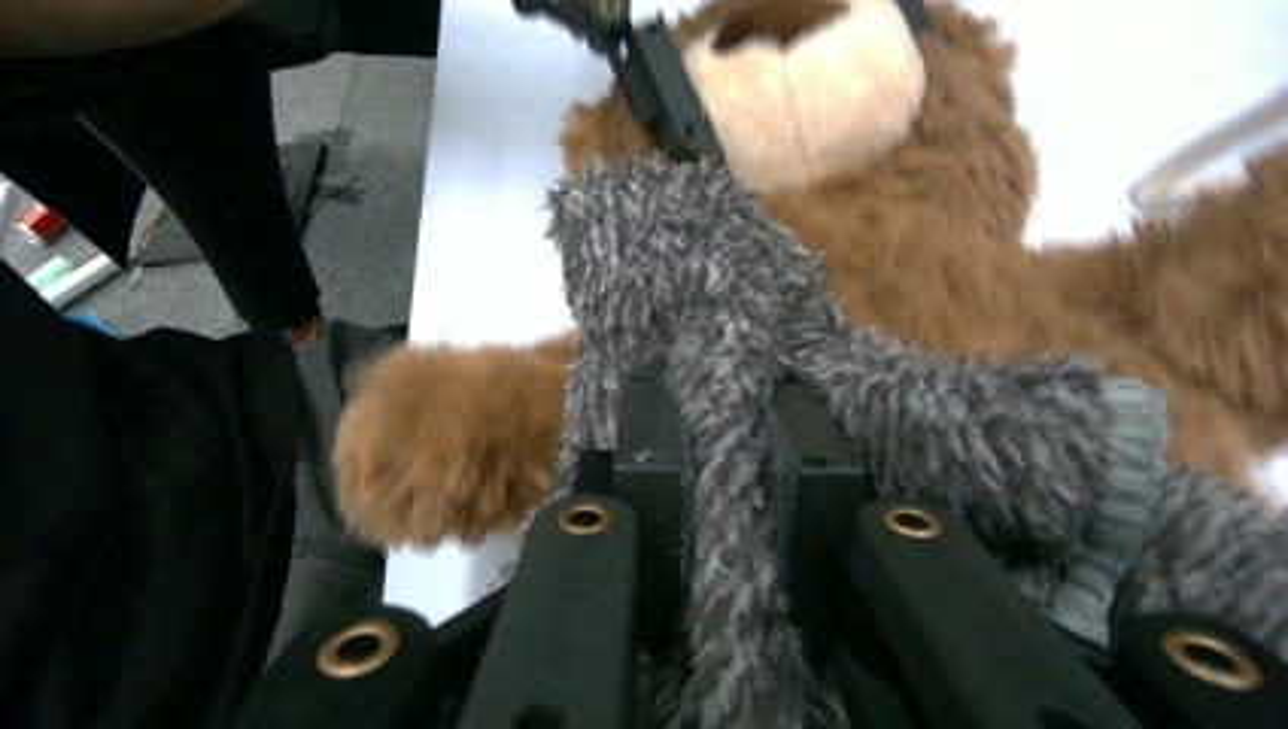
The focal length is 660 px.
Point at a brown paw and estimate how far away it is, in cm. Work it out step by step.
Position in the image: (448, 420)
Edge pixels: (449, 350), (449, 536)
Size in pixels = 536 − 350 = 186 px
Physical size ≈ 4.3 cm
Depth = focal length × physical size ÷ size in pixels = 660 × 4.3 ÷ 186 = 15.3 cm
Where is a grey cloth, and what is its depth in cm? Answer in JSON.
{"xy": [1025, 441], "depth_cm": 8.2}
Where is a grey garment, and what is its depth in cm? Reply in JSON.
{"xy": [338, 566], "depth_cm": 29.8}
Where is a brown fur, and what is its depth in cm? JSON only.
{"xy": [1161, 302], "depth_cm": 12.8}
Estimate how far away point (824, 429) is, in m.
0.08
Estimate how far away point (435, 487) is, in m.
0.15
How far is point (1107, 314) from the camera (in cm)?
13.4
